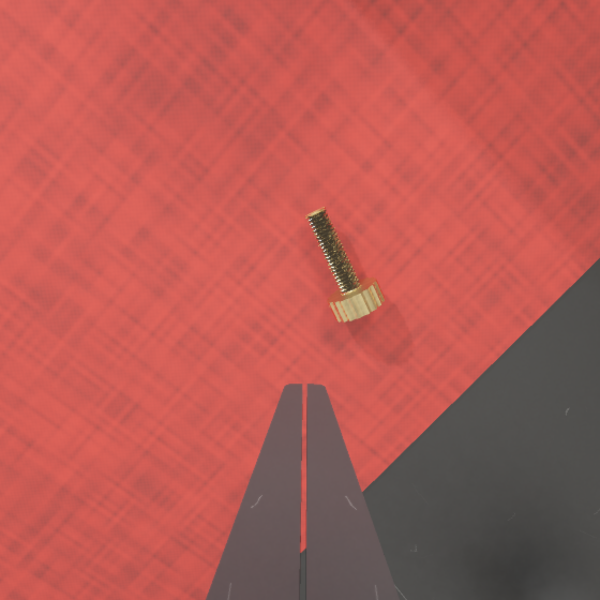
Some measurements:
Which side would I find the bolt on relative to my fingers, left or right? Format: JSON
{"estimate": "right"}
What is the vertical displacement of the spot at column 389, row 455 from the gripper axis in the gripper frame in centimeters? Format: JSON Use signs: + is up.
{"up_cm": -7.8}
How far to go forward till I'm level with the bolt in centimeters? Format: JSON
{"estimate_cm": 5.7}
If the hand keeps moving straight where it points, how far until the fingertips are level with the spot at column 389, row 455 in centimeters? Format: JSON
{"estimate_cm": 4.8}
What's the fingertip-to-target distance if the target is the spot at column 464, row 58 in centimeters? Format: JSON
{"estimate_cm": 12.7}
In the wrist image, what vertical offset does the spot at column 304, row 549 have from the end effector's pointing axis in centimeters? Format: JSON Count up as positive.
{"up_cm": -12.0}
